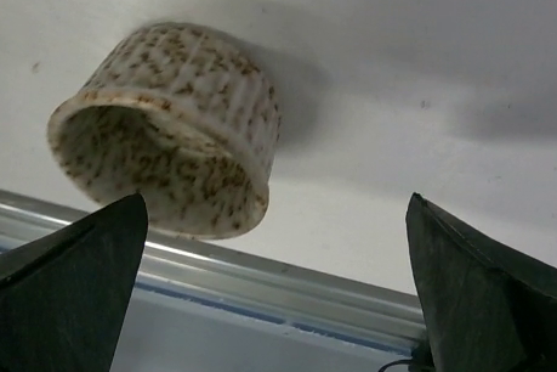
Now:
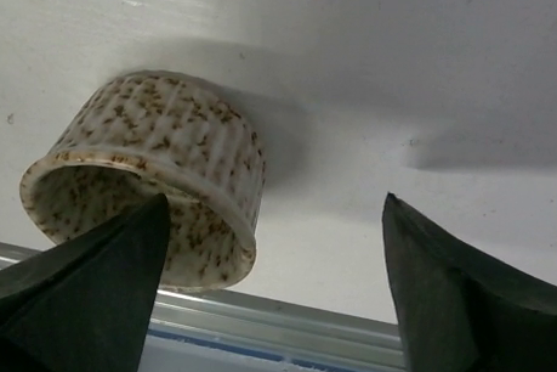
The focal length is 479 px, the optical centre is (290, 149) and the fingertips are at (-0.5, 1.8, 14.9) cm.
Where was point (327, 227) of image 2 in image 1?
[336, 189]
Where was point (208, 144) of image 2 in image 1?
[228, 92]
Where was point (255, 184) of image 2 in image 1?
[271, 136]
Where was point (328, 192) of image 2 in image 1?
[339, 154]
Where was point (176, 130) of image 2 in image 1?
[199, 78]
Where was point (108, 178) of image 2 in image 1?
[128, 128]
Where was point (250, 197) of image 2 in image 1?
[266, 147]
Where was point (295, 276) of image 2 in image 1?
[302, 238]
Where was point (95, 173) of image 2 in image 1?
[116, 121]
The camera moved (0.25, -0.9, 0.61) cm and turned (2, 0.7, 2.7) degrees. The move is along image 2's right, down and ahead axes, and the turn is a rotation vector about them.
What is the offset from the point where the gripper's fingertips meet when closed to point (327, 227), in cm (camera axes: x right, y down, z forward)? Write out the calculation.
Same point in image 1: (336, 189)
Lens distortion: small
Without the rotation = (336, 189) rotated by (-2, -0.7, -2.7) degrees = (332, 204)
Parallax in y = 204 - 227 = -23 px
Pixels from centre = 204 - 149 = 55 px
Depth = (focal length · move down - pixels from centre · move ahead) / parallax = (479 · (-0.9) - 55 · 0.61) / (-23) = (-431.1 - 33.55) / (-23) = -464.65 / (-23) = 20.2 cm
Right of the camera = (x - centre x) · depth / focal length = (327 - 290) · 20.2 / 479 = 1.6 cm
Down from the camera = (y - centre y) · depth / focal length = (227 - 149) · 20.2 / 479 = 3.3 cm
Offset = (right, down, depth) - fingertips = (1.6, 3.3, 20.2) - (-0.5, 1.8, 14.9) = (2.1, 1.5, 5.3) cm
If I closed now, would that point be between the fingertips? no
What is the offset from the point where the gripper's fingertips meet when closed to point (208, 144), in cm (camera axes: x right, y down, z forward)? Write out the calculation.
Same point in image 1: (228, 92)
Lens distortion: small
Without the rotation = (228, 92) rotated by (-2, -0.7, -2.7) degrees = (220, 112)
Parallax in y = 112 - 144 = -32 px
Pixels from centre = 112 - 149 = -37 px
Depth = (focal length · move down - pixels from centre · move ahead) / parallax = (479 · (-0.9) - (-37) · 0.61) / (-32) = (-431.1 - (-22.57)) / (-32) = -408.53 / (-32) = 12.8 cm
Right of the camera = (x - centre x) · depth / focal length = (208 - 290) · 12.8 / 479 = -2.2 cm
Down from the camera = (y - centre y) · depth / focal length = (144 - 149) · 12.8 / 479 = -0.1 cm
Offset = (right, down, depth) - fingertips = (-2.2, -0.1, 12.8) - (-0.5, 1.8, 14.9) = (-1.7, -1.9, -2.1) cm
If I closed now, would that point be between the fingertips? no
